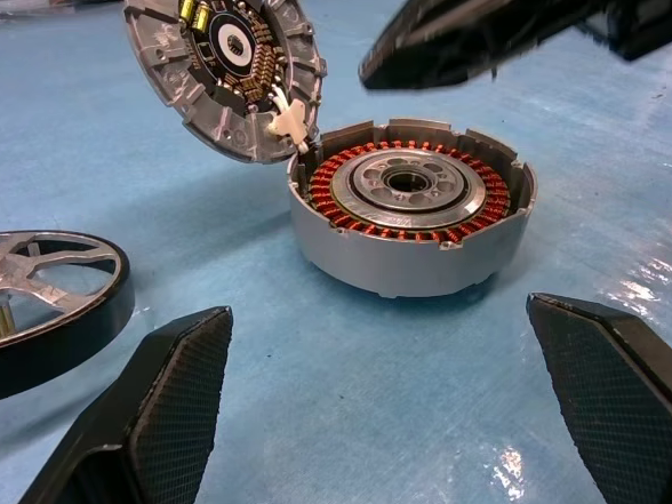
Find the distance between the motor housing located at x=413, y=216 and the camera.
6.3 in
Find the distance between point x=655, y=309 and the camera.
6.6 in
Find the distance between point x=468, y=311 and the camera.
6.3 in
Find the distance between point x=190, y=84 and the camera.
5.8 in
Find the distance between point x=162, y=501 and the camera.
2.6 in
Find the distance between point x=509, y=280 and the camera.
6.9 in
